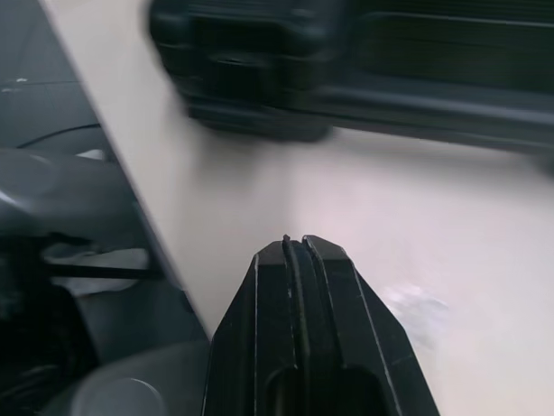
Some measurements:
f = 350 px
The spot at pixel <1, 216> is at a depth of 12.6 inches.
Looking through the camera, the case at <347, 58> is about 4.9 inches away.
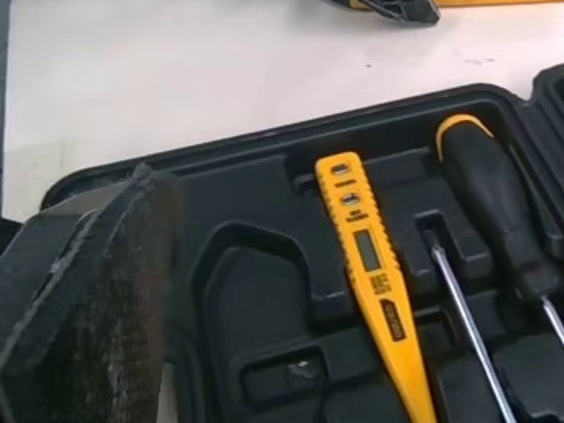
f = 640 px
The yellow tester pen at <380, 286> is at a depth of 8.5 inches.
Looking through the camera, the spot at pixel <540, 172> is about 8.9 inches away.
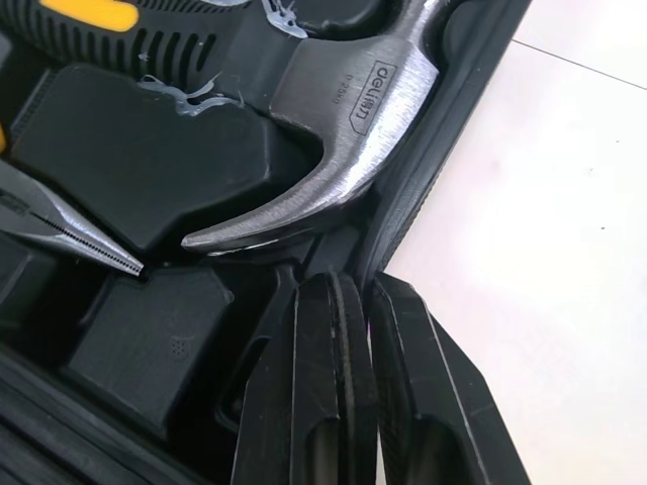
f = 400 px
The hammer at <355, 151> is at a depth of 3.7 inches.
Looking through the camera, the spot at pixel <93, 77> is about 4.6 inches away.
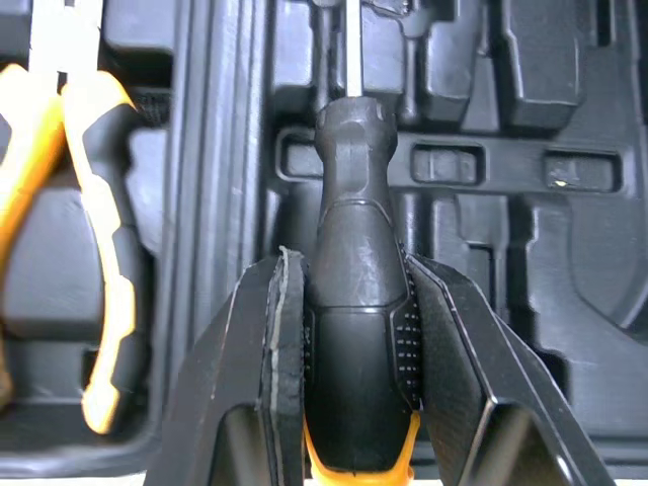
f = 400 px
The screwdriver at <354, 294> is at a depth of 2.9 inches.
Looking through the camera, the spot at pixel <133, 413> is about 4.2 inches away.
